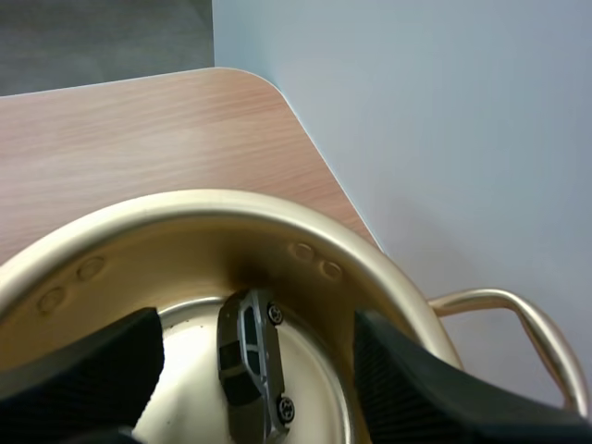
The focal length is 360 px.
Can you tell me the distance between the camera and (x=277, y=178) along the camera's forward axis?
0.236 metres

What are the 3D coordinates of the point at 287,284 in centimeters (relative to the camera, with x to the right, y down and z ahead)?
(-0.5, 2.6, 16.0)

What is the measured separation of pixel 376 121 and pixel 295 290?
9.9 centimetres

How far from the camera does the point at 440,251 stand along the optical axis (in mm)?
176

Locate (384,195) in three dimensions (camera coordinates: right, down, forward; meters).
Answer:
(0.049, -0.017, 0.203)

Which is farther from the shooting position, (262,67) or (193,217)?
(262,67)

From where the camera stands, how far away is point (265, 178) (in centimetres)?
23.5

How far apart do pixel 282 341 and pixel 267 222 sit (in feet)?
0.237

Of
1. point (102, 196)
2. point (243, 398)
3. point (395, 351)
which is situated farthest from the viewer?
point (102, 196)

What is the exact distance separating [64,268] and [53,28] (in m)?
1.768

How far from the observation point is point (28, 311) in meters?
0.111

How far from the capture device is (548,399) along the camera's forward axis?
147mm

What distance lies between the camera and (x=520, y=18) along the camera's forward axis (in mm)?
111

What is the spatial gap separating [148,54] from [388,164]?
1.545 meters

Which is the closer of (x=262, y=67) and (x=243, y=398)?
(x=243, y=398)

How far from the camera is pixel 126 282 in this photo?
14.3cm

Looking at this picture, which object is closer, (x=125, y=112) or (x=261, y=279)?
(x=261, y=279)

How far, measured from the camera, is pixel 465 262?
16.4 centimetres

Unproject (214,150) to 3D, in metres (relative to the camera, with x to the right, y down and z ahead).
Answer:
(-0.056, -0.050, 0.240)

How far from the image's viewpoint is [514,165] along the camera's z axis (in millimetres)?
128

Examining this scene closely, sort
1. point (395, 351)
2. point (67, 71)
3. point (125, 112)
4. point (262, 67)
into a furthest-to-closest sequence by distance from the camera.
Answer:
point (67, 71) → point (262, 67) → point (125, 112) → point (395, 351)

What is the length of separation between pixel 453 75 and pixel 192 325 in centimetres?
15.8

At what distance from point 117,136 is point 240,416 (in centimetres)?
18.6
